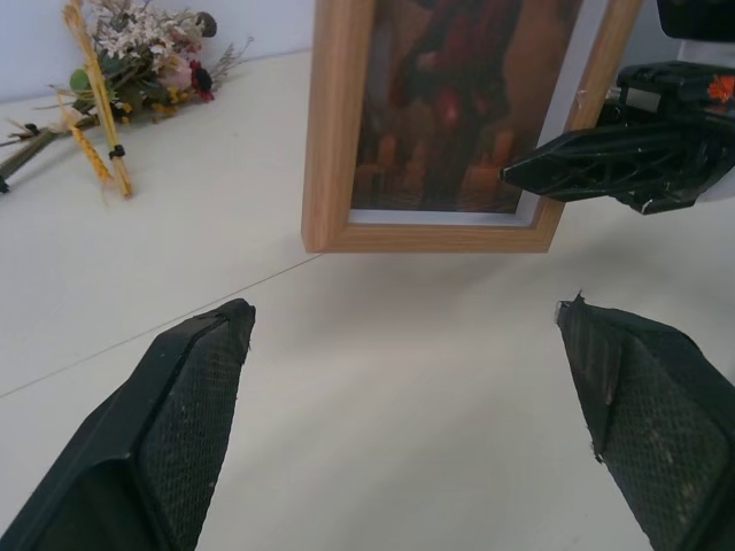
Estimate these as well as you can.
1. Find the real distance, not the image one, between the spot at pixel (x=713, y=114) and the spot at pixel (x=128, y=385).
about 220 millimetres
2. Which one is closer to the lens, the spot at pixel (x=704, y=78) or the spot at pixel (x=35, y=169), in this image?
the spot at pixel (x=704, y=78)
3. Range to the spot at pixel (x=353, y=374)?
about 251 millimetres
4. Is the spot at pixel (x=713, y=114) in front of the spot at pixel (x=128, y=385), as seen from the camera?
nope
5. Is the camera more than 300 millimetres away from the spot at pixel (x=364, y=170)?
nope
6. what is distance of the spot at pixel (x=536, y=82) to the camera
about 192 millimetres
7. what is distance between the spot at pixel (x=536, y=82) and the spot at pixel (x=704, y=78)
about 63 millimetres
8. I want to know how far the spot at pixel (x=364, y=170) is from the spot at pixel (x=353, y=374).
about 114 millimetres
